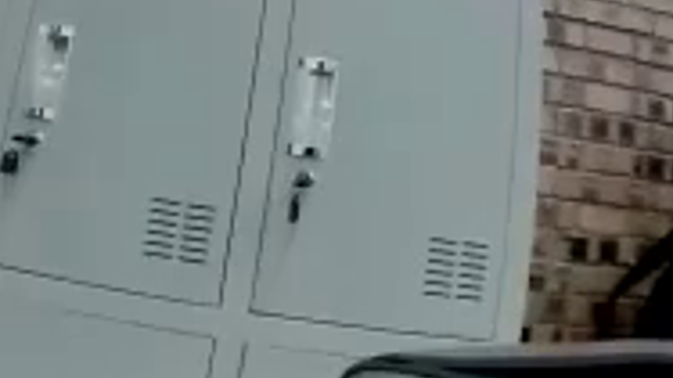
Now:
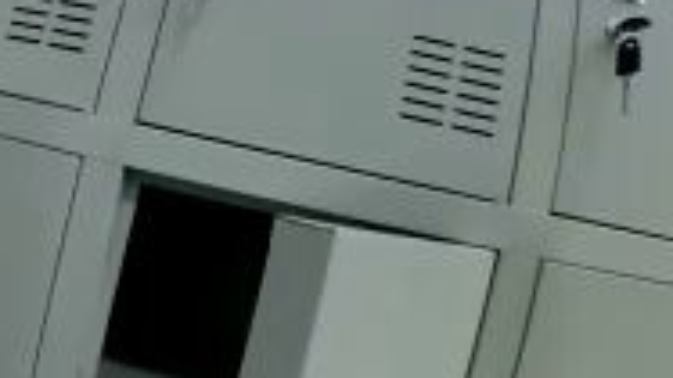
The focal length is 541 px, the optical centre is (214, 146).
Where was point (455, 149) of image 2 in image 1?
[181, 273]
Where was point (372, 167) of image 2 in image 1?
[128, 287]
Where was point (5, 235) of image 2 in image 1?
out of view
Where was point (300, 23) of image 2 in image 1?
[79, 193]
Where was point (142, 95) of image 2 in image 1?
out of view
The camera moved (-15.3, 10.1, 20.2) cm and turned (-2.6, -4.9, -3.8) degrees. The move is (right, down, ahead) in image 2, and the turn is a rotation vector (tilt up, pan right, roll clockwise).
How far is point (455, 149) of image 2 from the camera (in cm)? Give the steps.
Same point in image 1: (181, 273)
Lens distortion: too large to triangulate
Depth by eye ≈ 34.1 cm
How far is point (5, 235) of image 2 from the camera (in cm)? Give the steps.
Same point in image 1: out of view, so can't triangulate
Depth by eye ≈ 37.3 cm
